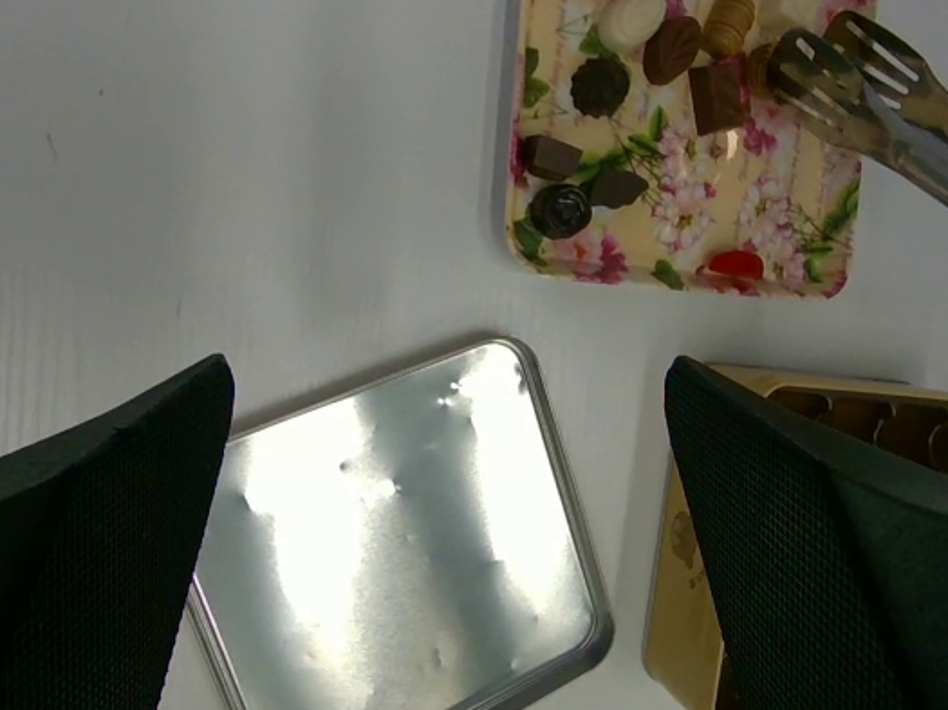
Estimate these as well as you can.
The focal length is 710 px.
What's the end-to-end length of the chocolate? Looks like 3.7 centimetres.
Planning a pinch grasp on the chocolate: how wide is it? 2.4 centimetres, roughly.
